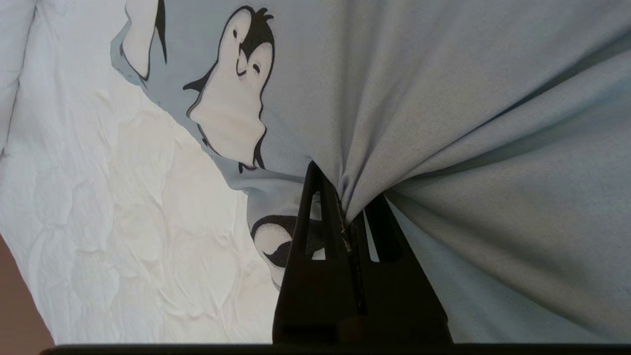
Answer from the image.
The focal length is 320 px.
Q: Need depth of pixel column 54, row 129 from the camera.
A: 34.7 inches.
Q: Need depth of pixel column 106, row 325 from the camera.
A: 35.7 inches.
Q: Need depth of pixel column 28, row 274 from the camera.
A: 43.8 inches.
Q: Need depth of pixel column 134, row 214 from the camera.
A: 29.5 inches.
Q: Need depth of pixel column 111, row 238 from the camera.
A: 32.3 inches.
Q: Need depth of pixel column 156, row 239 from the camera.
A: 28.2 inches.
Q: In this picture, how far from the camera is pixel column 15, row 230?
A: Maybe 44.8 inches.
